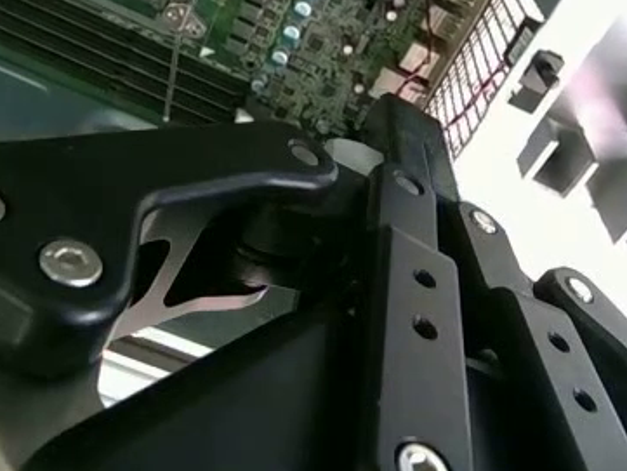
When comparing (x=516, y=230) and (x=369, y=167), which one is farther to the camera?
(x=516, y=230)

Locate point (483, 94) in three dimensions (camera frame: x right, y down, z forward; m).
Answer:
(0.057, -0.047, 0.224)

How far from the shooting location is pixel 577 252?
43.9 cm

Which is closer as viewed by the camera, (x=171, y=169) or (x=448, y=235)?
(x=171, y=169)

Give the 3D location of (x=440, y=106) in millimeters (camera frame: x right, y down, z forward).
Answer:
(56, -56, 297)

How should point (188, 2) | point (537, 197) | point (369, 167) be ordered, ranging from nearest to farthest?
point (369, 167)
point (188, 2)
point (537, 197)

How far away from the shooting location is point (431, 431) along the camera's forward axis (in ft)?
0.23

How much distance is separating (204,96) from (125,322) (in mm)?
289

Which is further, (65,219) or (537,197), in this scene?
(537,197)

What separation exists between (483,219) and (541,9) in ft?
0.45

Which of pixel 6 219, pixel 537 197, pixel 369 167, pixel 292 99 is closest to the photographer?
pixel 6 219

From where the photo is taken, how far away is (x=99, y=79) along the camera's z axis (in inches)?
14.55

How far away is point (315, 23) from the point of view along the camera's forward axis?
342mm

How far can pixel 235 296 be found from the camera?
11.1 cm

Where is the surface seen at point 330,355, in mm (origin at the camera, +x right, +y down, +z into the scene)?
(2, 14, 82)

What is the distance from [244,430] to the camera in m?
0.07

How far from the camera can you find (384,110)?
15.1 cm

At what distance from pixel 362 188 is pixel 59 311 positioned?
6.4cm

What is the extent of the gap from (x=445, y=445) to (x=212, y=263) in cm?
5.3

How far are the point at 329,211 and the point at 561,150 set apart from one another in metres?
0.30

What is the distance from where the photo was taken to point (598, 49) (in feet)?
1.16

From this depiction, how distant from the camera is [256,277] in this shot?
11.1cm

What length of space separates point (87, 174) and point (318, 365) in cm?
3.7
